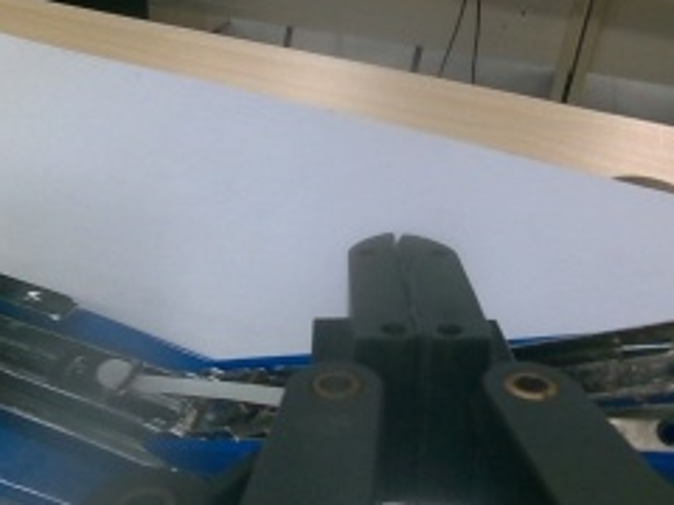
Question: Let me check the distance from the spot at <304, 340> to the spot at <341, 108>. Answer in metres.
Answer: 0.189 metres

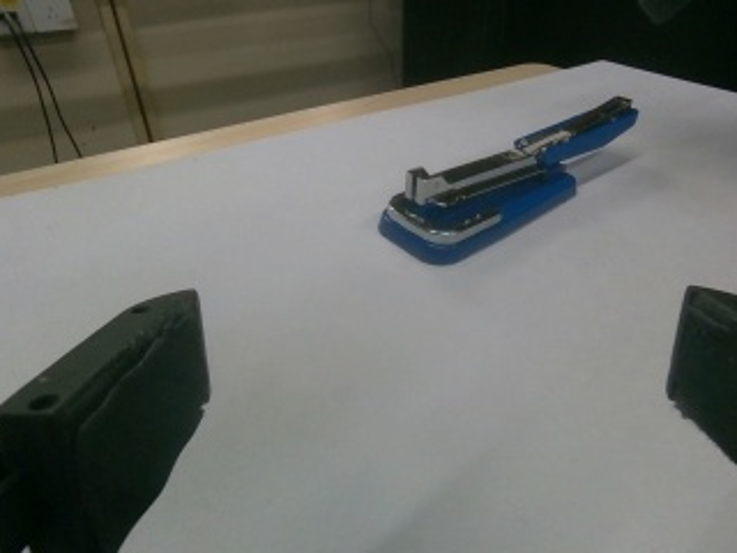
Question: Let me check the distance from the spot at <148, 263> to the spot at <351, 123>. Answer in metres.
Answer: 0.227 metres

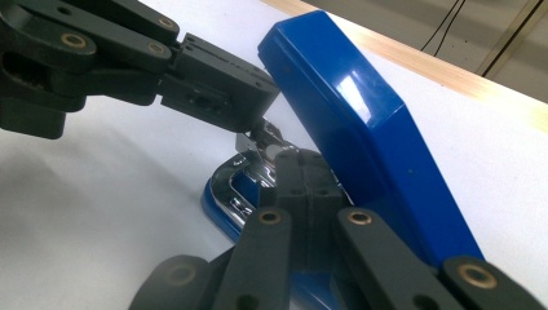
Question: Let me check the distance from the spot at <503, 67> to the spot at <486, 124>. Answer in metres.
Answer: 1.176 metres

